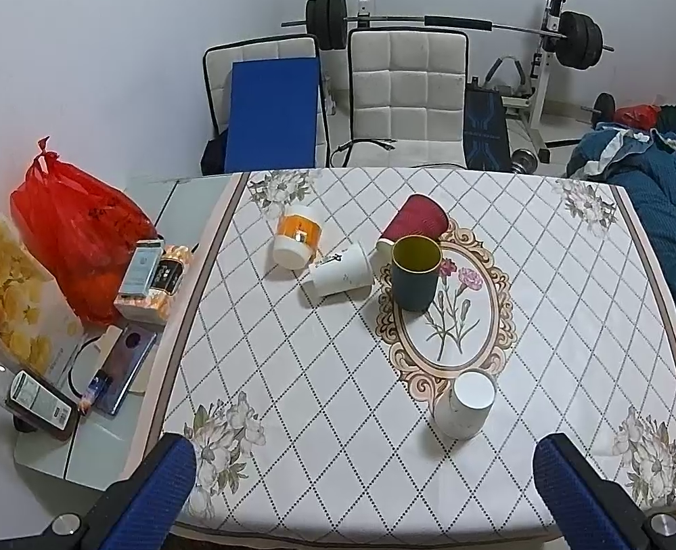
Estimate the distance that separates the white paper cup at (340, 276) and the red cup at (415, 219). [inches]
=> 6.2 in.
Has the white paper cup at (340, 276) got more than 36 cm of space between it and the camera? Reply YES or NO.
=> YES.
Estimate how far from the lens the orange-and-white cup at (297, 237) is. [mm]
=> 668 mm.
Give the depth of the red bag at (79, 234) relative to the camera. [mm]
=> 616 mm.
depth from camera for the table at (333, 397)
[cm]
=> 55.7 cm.
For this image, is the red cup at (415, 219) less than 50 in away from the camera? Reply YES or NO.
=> YES.
